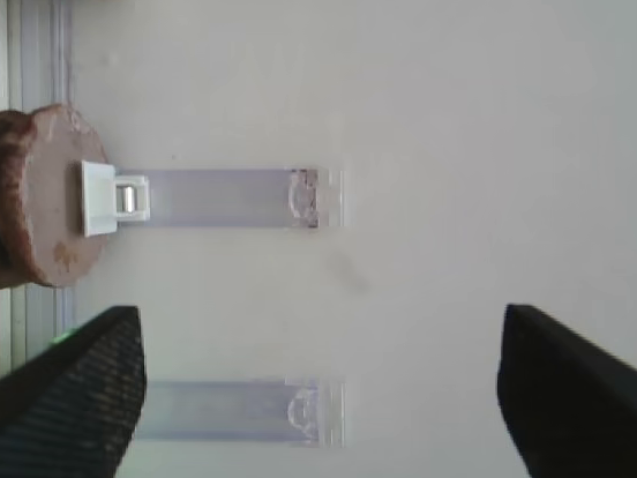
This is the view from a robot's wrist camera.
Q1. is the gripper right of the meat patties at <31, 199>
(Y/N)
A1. Y.

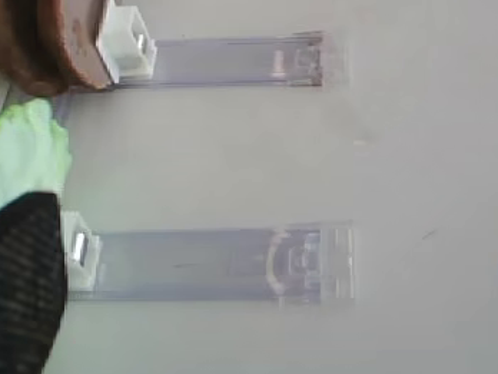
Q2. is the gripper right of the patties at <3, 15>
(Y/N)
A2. Y.

